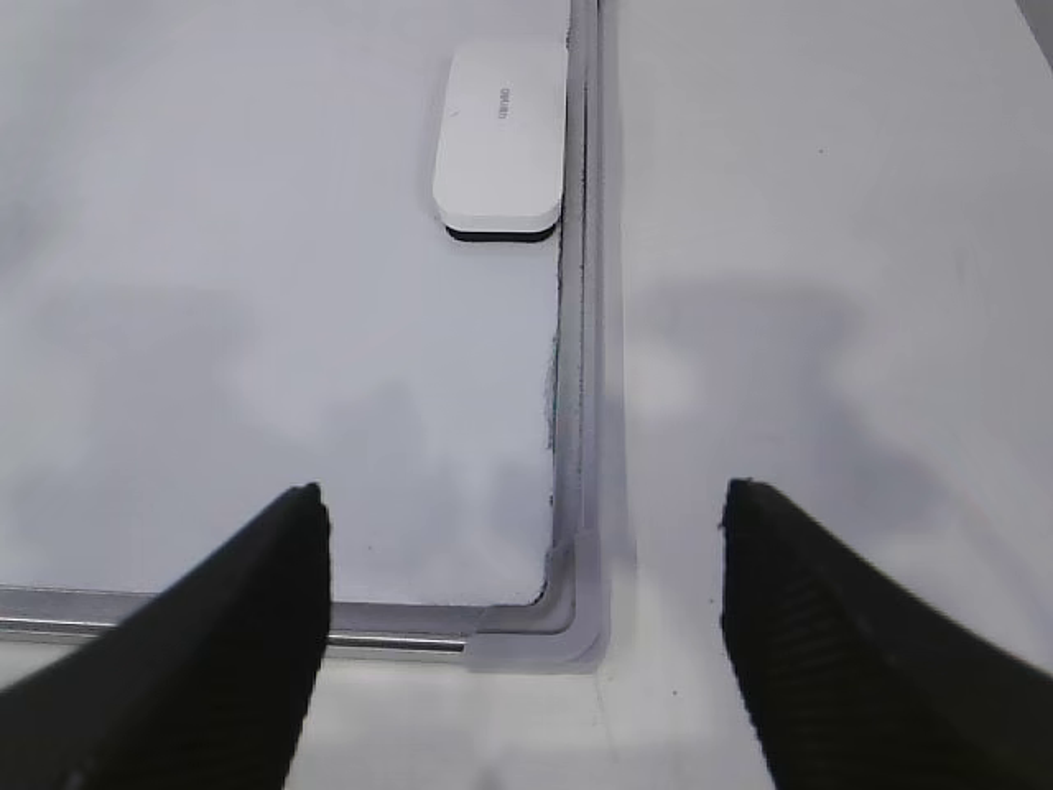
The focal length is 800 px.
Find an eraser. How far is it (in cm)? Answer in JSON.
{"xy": [502, 140], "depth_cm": 41.1}
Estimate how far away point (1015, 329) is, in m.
0.365
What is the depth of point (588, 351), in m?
0.354
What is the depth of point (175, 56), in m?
0.479
